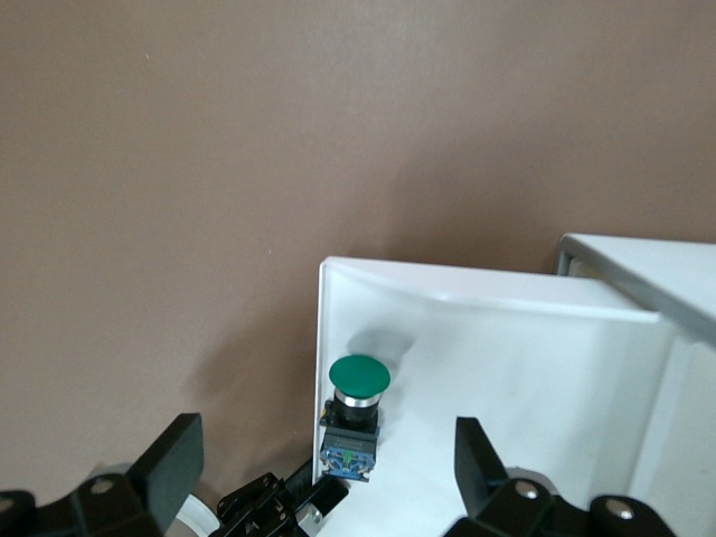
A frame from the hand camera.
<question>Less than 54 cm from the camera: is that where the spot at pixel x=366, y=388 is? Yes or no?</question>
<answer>yes</answer>
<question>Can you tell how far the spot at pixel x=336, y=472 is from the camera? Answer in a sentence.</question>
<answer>It's 28.5 cm away.</answer>
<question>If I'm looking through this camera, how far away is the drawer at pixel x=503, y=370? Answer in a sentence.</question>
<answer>The camera is 26.4 cm from the drawer at pixel x=503, y=370.</answer>
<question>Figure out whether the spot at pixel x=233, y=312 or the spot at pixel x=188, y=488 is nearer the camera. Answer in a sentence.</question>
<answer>The spot at pixel x=188, y=488 is nearer the lens.</answer>
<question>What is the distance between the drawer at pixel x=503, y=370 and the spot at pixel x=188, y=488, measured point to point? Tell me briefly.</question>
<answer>Roughly 19.0 cm.</answer>
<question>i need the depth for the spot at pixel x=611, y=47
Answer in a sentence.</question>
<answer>It's 29.0 cm away.</answer>
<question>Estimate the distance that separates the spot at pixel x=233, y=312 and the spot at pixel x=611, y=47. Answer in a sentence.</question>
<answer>That's roughly 34.7 cm.</answer>
